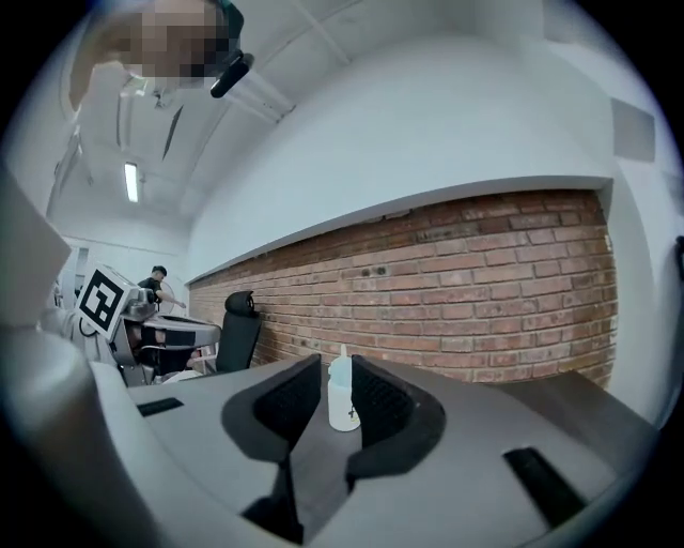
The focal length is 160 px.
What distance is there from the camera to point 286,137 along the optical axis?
0.961m

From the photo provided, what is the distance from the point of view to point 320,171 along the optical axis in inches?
28.55

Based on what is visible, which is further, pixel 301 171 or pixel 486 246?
pixel 301 171

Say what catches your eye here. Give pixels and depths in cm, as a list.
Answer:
- bottle [343,398]: 32.3 cm
- brick wall [482,288]: 45.2 cm

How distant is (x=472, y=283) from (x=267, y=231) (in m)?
1.042

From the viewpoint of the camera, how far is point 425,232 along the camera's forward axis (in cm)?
57.6

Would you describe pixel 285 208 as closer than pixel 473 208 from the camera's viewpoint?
No

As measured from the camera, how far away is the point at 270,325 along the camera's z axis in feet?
3.295

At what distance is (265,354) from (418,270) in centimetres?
109.5

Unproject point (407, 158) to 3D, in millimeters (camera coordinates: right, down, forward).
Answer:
(243, -432, 496)

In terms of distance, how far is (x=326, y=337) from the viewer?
766mm

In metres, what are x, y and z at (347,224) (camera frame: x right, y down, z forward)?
(0.027, -0.233, 0.706)

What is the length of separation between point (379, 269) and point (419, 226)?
0.235 m

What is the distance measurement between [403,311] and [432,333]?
0.133 meters

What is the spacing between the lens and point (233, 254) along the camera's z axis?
3.747 ft

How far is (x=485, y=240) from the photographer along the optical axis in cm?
45.5

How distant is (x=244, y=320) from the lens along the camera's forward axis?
3.106 ft

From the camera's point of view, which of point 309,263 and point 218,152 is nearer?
point 309,263
